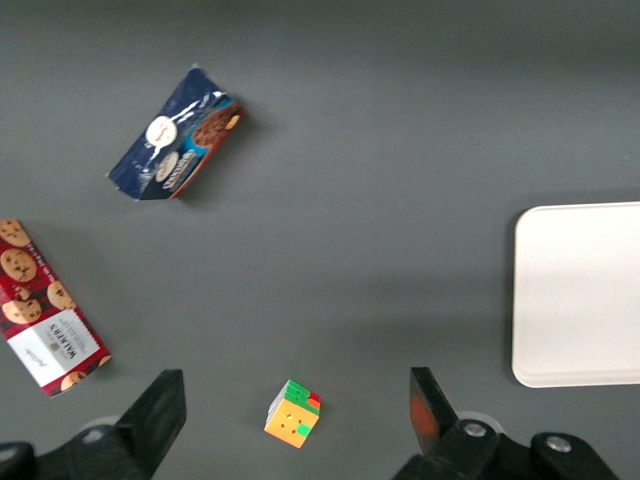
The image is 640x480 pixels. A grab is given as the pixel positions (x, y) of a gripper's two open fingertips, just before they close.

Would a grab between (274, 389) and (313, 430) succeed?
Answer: Yes

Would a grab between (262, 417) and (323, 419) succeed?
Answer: Yes

